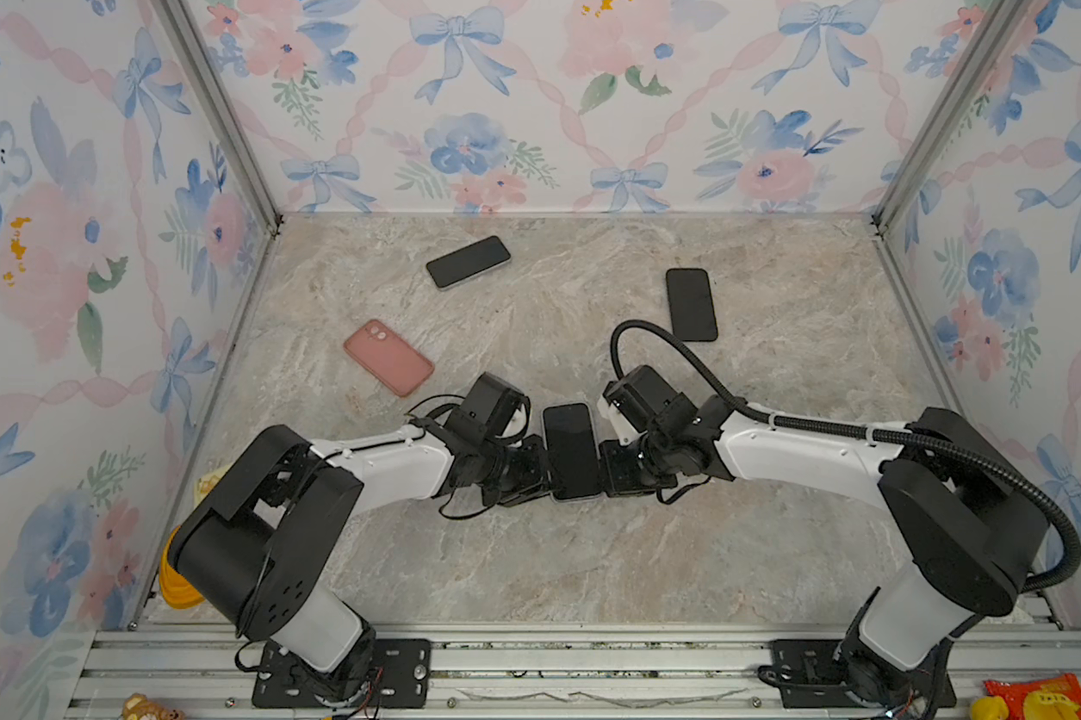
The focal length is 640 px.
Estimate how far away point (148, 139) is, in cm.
89.8
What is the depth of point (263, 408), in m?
0.980
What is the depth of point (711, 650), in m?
0.787
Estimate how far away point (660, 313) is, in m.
1.094
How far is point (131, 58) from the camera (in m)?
0.858
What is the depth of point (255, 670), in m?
0.752
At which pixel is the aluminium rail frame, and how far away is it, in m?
(503, 696), 0.745 m
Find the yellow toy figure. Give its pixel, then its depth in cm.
(990, 713), 70.7 cm
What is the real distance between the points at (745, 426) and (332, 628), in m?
0.435
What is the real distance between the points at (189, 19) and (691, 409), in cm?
89.4
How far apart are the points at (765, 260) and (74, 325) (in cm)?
104.4
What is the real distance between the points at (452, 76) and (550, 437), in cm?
59.4
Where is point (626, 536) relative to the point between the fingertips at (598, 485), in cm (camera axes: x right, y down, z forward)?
3.6, 6.2, -2.3
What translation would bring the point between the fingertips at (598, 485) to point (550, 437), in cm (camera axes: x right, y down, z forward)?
-6.5, -5.2, 5.6
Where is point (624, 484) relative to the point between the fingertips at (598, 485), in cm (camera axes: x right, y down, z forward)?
2.4, -3.2, -9.8
